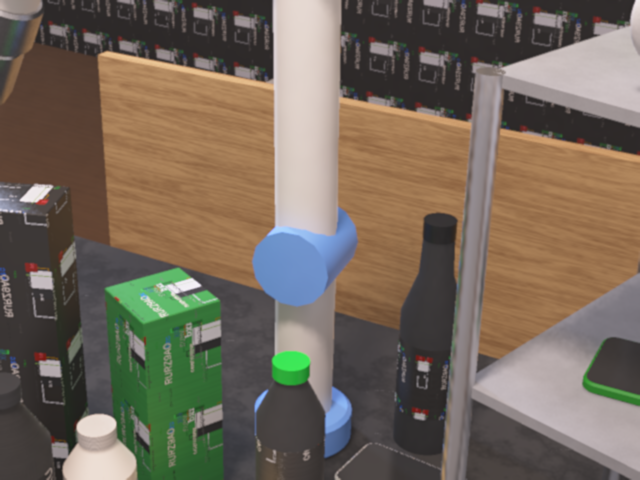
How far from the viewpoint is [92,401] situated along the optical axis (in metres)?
1.108

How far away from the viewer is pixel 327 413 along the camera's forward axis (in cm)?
103.8

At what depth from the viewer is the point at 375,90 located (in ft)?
13.714

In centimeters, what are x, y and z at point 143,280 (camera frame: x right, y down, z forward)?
(-14.9, 3.4, 92.9)

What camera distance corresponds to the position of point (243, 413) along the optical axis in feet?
3.594

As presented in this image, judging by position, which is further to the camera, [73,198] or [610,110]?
[73,198]

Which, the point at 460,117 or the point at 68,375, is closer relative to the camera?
the point at 68,375

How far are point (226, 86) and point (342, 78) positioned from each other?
112.77 inches

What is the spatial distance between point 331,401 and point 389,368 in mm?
142

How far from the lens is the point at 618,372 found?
0.745 m

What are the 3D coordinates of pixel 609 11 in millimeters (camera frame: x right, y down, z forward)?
(938, -740, 3575)

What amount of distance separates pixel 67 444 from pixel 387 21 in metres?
3.306

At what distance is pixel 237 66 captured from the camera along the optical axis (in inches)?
177.48

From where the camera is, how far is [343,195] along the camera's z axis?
139.3cm

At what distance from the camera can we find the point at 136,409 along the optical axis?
921 millimetres

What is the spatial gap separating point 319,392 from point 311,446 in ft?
0.463

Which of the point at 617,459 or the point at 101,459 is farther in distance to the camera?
the point at 101,459

